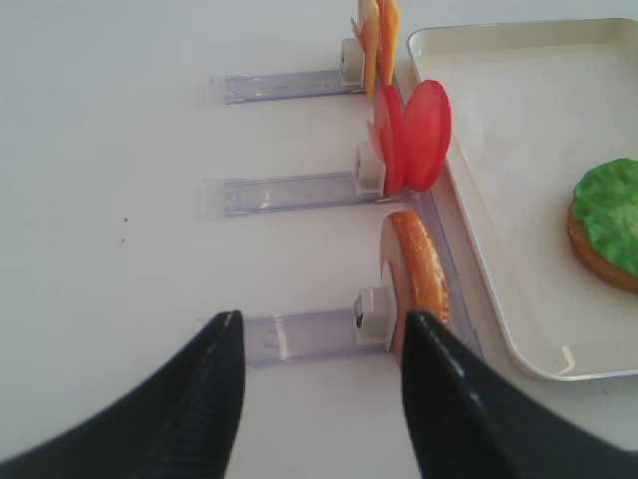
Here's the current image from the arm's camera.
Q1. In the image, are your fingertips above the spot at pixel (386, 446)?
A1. yes

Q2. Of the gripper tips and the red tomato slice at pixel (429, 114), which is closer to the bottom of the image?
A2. the gripper tips

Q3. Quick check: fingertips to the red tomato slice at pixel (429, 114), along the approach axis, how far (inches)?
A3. about 10.0 inches

